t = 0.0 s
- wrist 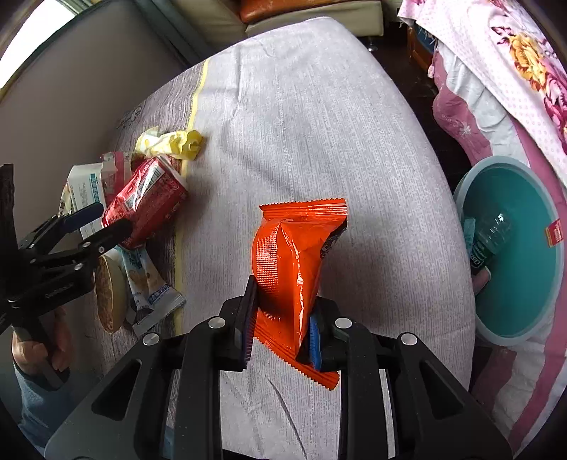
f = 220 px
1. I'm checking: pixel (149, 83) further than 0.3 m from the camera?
yes
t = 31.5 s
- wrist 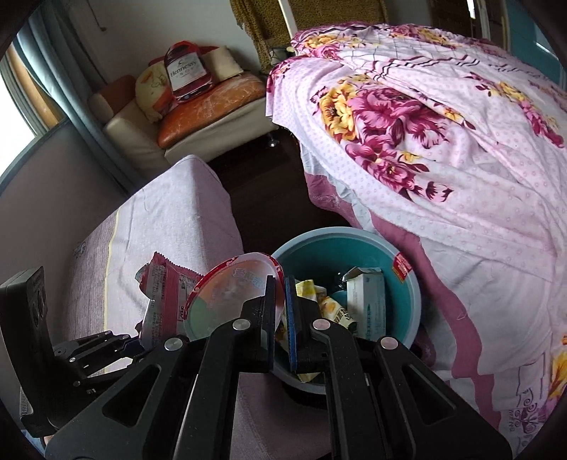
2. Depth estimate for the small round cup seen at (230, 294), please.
about 0.132 m
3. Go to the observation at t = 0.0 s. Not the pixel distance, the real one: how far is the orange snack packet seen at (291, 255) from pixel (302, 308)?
about 0.024 m
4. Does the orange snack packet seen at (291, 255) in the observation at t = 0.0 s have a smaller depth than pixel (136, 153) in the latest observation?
yes
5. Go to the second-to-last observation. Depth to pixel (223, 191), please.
about 0.207 m
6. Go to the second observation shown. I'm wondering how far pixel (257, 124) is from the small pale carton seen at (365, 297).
about 1.054 m
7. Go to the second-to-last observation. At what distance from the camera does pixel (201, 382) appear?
about 0.048 m
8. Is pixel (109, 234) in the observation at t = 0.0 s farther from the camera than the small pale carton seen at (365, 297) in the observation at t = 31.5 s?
no
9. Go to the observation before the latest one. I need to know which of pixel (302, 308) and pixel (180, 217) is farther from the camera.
pixel (180, 217)
